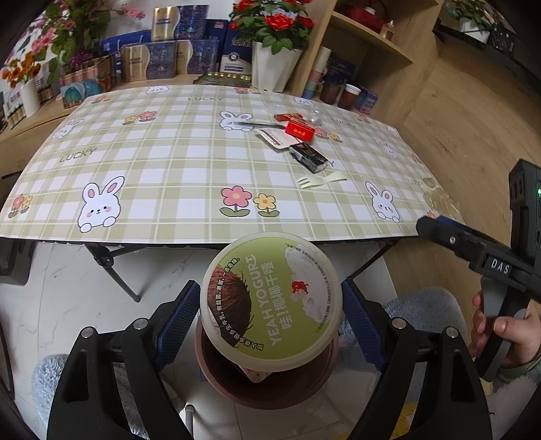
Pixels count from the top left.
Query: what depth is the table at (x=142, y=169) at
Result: 10.5 in from the camera.
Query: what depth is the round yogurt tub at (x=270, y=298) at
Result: 4.3 in from the camera.
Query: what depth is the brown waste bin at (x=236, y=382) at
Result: 12.9 in from the camera.
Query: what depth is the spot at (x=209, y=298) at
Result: 4.3 in from the camera.
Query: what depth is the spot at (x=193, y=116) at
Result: 15.1 in from the camera.
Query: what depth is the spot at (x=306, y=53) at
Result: 20.8 in from the camera.
